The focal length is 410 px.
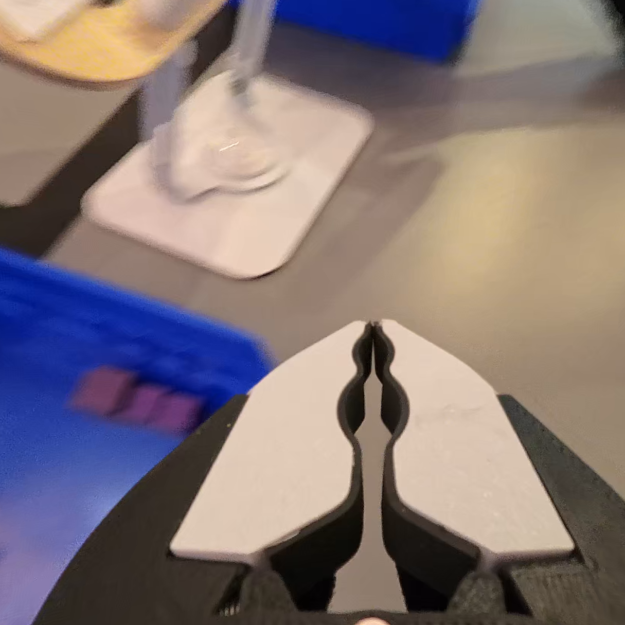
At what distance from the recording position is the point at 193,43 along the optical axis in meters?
0.50

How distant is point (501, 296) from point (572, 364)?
0.08 m

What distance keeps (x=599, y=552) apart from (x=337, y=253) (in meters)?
0.30

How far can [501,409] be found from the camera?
83 mm

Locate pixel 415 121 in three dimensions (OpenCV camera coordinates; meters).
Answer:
(0.110, -0.191, 0.433)

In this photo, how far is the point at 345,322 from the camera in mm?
311

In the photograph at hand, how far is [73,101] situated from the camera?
45.2 centimetres

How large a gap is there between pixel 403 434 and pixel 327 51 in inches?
20.47

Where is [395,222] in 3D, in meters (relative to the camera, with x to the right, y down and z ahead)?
(0.076, -0.076, 0.363)

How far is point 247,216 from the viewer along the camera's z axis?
0.36 m

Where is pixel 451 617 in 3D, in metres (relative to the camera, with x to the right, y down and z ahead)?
(0.017, 0.038, 0.046)

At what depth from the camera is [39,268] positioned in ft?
0.71

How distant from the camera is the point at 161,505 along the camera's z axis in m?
0.07

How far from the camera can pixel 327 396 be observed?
0.09 m

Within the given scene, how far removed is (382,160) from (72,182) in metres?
0.27

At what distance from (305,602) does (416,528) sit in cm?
20.0

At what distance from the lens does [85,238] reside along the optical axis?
0.36 metres
